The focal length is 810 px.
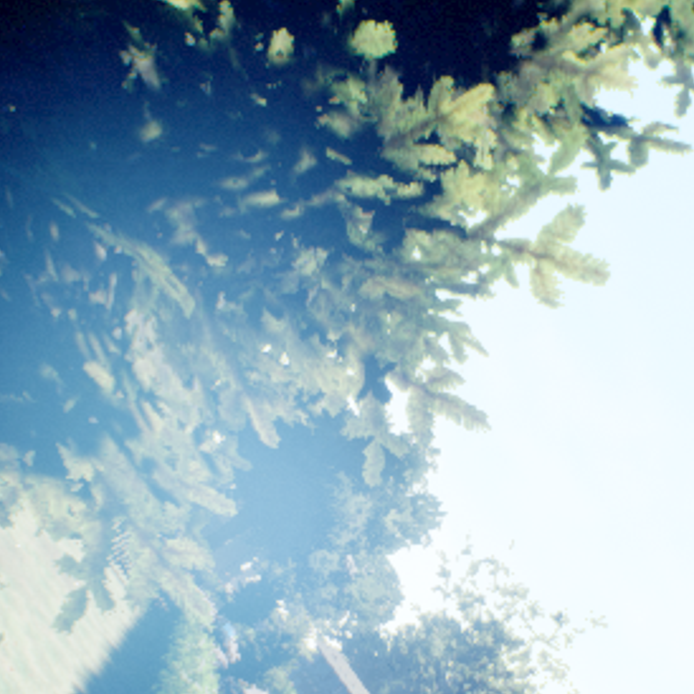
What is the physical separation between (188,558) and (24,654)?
26.5 feet

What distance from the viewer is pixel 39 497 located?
736 centimetres

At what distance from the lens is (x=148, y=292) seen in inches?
223

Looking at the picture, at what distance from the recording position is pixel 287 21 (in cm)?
980

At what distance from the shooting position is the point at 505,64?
8.25 meters

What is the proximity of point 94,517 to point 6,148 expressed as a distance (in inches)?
126

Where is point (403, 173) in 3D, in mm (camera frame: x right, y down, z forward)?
(462, -1275, 6827)

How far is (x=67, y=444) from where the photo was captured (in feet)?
25.1

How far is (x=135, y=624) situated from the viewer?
27.8 metres

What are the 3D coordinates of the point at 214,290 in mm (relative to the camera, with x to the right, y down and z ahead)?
(-1099, -400, 7097)

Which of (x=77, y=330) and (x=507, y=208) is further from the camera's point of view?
(x=77, y=330)

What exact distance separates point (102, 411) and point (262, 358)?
161 cm

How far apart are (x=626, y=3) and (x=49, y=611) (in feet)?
52.5

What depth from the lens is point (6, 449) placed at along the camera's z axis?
7681 mm

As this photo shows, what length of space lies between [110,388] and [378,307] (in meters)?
2.55

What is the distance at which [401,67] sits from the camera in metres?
9.67

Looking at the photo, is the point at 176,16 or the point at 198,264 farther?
the point at 198,264

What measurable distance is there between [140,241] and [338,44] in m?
1.90

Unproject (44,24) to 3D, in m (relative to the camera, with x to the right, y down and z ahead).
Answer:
(-1.90, -1.93, 5.80)

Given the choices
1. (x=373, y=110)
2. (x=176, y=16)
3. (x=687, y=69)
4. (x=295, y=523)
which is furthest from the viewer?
(x=295, y=523)

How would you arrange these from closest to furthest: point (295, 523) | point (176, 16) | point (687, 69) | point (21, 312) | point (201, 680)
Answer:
1. point (176, 16)
2. point (21, 312)
3. point (687, 69)
4. point (201, 680)
5. point (295, 523)

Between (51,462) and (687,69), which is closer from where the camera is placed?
(51,462)

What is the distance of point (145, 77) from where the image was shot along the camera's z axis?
7542mm
